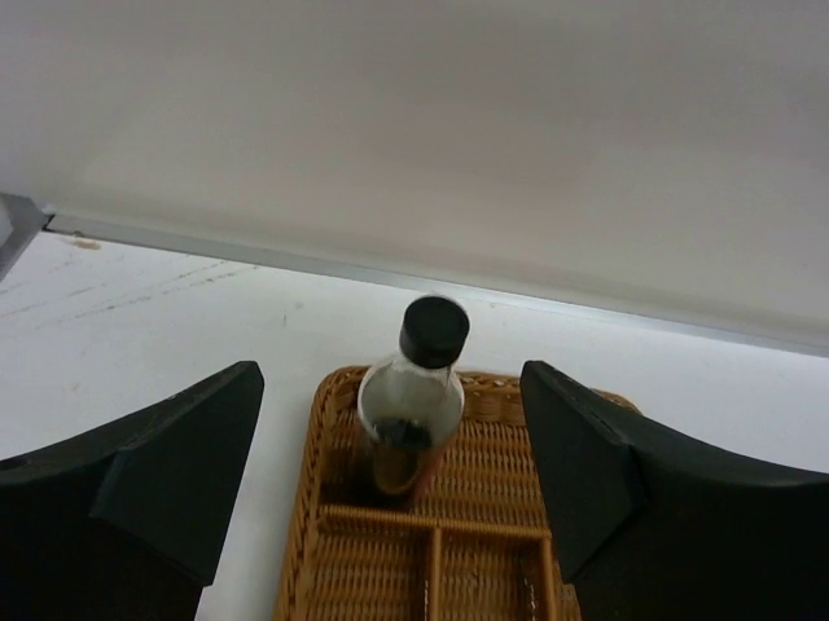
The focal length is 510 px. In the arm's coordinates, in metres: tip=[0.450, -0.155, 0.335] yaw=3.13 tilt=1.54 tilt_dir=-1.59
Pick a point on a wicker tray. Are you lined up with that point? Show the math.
Wicker tray: pixel (468, 555)
Where the gripper would land if lowered vertically: (332, 575)
Offset right in the picture ≈ 0.108 m
Offset up in the picture ≈ 0.017 m
Picture right, in the arm's axes = (cos(yaw), sin(yaw)) = (cos(3.13), sin(3.13)) = (-1.000, 0.012)
Picture up, in the arm's axes = (-sin(yaw), cos(yaw)) = (-0.012, -1.000)
Move = offset right * picture right + offset up * picture up = 0.108 * (-1.000, 0.012) + 0.017 * (-0.012, -1.000) = (-0.108, -0.016) m
Goal = tip + move = (0.450, -0.155) + (-0.108, -0.016) = (0.342, -0.171) m
Distance to move = sqrt((-0.108)^2 + (-0.016)^2) = 0.109 m
Lined up (within 0.02 m)? 0.109 >= 0.02, so no
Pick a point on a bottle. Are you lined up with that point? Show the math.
Bottle: pixel (409, 397)
Where the gripper would land if lowered vertically: (332, 575)
Offset right in the picture ≈ 0.028 m
Offset up in the picture ≈ 0.061 m
Picture right, in the arm's axes = (cos(yaw), sin(yaw)) = (cos(3.13), sin(3.13)) = (-1.000, 0.012)
Picture up, in the arm's axes = (-sin(yaw), cos(yaw)) = (-0.012, -1.000)
Move = offset right * picture right + offset up * picture up = 0.028 * (-1.000, 0.012) + 0.061 * (-0.012, -1.000) = (-0.029, -0.061) m
Goal = tip + move = (0.450, -0.155) + (-0.029, -0.061) = (0.421, -0.216) m
Distance to move = sqrt((-0.029)^2 + (-0.061)^2) = 0.068 m
Lined up (within 0.02 m)? 0.068 >= 0.02, so no
